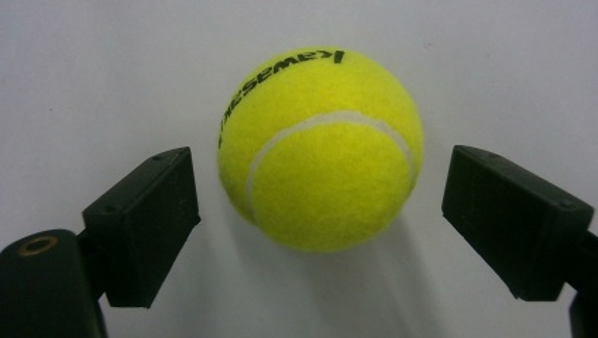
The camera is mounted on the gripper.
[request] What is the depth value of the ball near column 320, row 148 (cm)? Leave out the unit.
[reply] 7.3
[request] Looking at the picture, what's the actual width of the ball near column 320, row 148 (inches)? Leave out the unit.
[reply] 2.3
